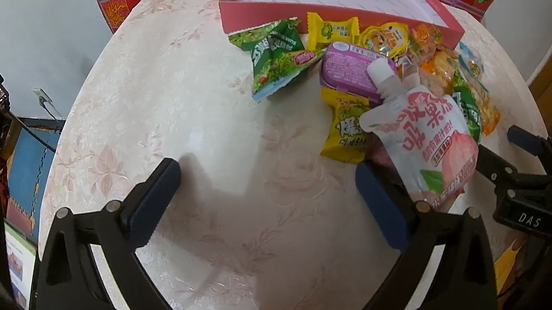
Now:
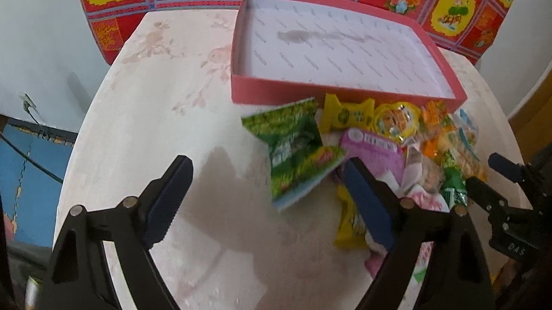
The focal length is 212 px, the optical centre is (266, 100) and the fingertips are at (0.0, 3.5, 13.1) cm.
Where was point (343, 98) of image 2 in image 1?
[326, 17]
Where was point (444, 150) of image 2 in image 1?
[442, 70]
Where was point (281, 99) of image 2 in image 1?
[266, 20]
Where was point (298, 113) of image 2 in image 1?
[277, 21]
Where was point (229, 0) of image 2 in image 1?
out of view
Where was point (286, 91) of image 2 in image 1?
[270, 11]
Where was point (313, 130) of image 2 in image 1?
[293, 37]
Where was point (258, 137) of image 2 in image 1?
[243, 49]
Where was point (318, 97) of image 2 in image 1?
[302, 19]
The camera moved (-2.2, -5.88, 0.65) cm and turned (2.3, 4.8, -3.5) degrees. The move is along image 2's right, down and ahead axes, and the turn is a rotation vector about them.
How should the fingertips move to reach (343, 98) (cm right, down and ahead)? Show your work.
Same point in image 1: (326, 17)
Lens distortion: too large to triangulate
Estimated depth ≈ 16.3 cm
Right of the camera ≈ 6.2 cm
Down from the camera ≈ -0.1 cm
Offset = (right, down, depth) - fingertips = (6.2, -0.1, 16.3) - (0.0, 3.5, 13.1) = (6.2, -3.6, 3.2) cm
If I closed now, would that point be between the fingertips? no
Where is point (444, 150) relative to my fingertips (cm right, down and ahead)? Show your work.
Same point in image 1: (442, 70)
Lens distortion: too large to triangulate
Estimated depth ≈ 14.1 cm
Right of the camera ≈ 16.5 cm
Down from the camera ≈ 4.7 cm
Offset = (right, down, depth) - fingertips = (16.5, 4.7, 14.1) - (0.0, 3.5, 13.1) = (16.5, 1.2, 1.0) cm
If I closed now, would that point be between the fingertips? no
